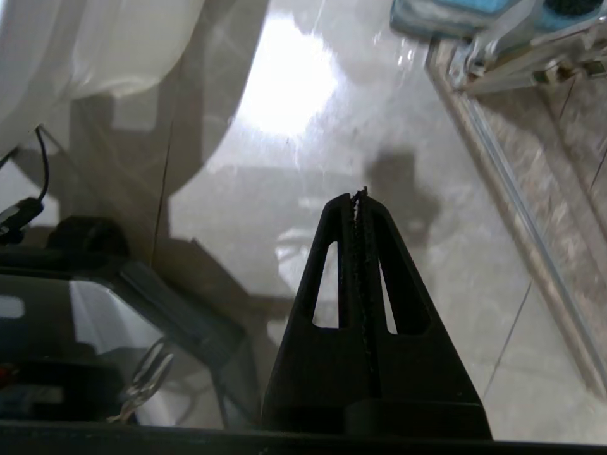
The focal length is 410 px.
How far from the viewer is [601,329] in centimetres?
59.2

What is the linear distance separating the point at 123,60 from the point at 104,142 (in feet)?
0.64

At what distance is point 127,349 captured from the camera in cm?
40.5

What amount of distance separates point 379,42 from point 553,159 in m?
0.28

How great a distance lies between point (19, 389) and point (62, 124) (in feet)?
1.23

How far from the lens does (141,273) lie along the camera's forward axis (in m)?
0.43

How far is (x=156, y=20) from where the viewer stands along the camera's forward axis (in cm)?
45.0

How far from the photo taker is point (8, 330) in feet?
1.34

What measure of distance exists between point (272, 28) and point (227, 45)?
65mm

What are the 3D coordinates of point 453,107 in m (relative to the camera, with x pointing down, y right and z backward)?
(-0.161, 0.199, -0.538)

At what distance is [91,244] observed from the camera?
53.1 centimetres

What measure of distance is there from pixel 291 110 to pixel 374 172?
0.487ft

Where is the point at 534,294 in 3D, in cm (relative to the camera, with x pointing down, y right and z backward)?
(10.3, 35.5, -61.7)

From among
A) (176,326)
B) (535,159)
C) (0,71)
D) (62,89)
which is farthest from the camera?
(535,159)

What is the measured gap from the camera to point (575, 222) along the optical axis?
55.7cm

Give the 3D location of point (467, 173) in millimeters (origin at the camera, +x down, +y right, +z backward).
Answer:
(-79, 236, -583)

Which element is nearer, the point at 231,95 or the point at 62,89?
the point at 62,89

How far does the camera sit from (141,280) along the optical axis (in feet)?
1.40

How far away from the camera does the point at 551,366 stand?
63.3 cm

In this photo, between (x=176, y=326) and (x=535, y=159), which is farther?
(x=535, y=159)

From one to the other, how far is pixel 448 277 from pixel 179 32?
50.6 cm

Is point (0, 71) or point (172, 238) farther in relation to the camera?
point (172, 238)

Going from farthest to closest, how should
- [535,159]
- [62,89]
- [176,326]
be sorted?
[535,159] → [176,326] → [62,89]
